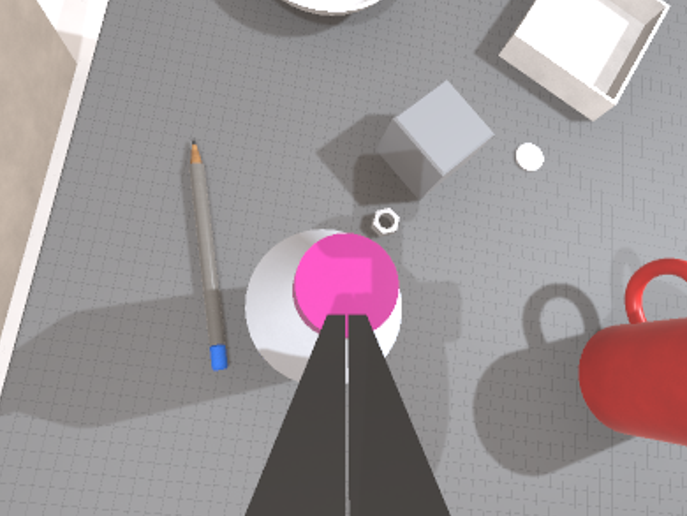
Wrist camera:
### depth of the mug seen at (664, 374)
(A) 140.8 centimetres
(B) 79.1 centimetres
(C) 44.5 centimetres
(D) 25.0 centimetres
D

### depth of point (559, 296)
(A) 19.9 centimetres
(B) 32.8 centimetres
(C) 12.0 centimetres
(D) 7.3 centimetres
B

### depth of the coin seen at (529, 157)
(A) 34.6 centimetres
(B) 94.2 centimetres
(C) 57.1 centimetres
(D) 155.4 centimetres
A

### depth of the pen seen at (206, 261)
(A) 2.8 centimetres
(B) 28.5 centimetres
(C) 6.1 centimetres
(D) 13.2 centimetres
B

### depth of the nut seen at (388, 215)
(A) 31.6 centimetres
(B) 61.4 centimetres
A

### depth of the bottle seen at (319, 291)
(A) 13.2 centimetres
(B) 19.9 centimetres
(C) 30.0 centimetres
A

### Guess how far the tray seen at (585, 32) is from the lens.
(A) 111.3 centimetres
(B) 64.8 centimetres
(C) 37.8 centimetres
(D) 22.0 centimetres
C

